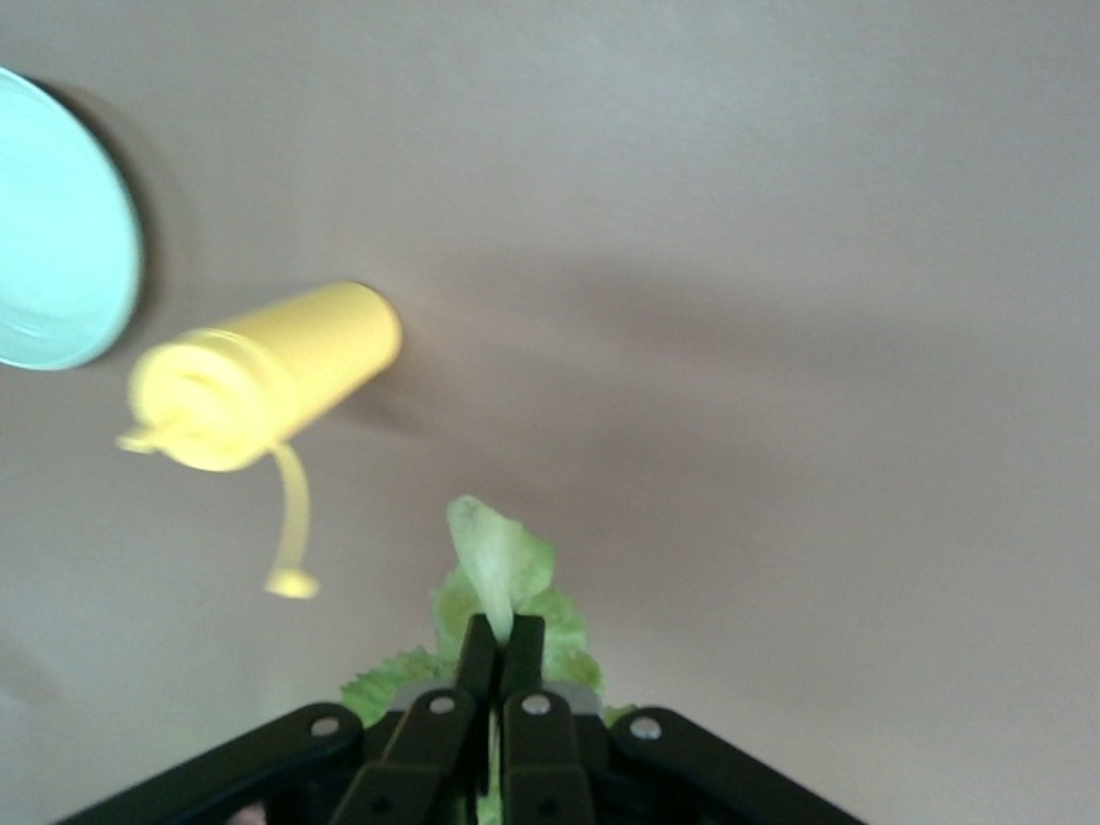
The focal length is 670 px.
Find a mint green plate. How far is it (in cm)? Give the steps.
Location: (71, 232)
Edge pixels: (70, 114), (70, 366)
Apparent size = 366 - 114 = 252 px
True size ≈ 16.9 cm
Depth = focal length · true size / apparent size = 670 · 16.9 / 252 = 44.9 cm
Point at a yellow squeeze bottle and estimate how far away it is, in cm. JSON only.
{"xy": [224, 394], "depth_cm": 29.0}
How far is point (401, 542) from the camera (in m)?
0.505
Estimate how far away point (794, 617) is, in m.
0.473
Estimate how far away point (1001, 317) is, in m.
0.382
